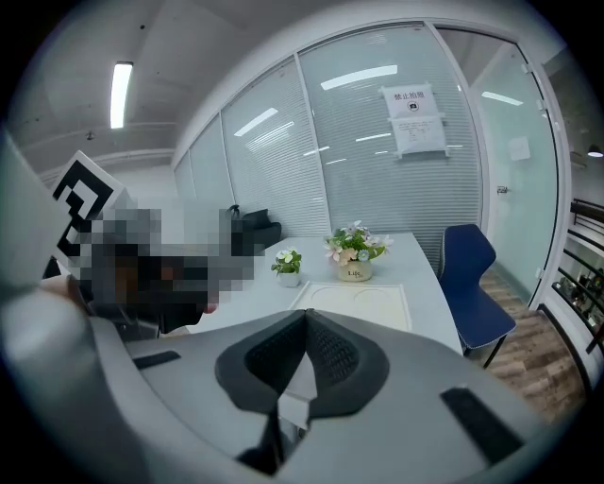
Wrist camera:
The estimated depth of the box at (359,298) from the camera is 29.5 centimetres.
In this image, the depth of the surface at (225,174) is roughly 150.2 centimetres.
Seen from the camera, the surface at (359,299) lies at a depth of 29.2 centimetres.
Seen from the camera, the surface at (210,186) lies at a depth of 172.9 centimetres.
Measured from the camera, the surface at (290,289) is 50.5 centimetres away.
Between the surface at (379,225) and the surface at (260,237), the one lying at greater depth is the surface at (260,237).
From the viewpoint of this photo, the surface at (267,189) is 125.4 centimetres away.
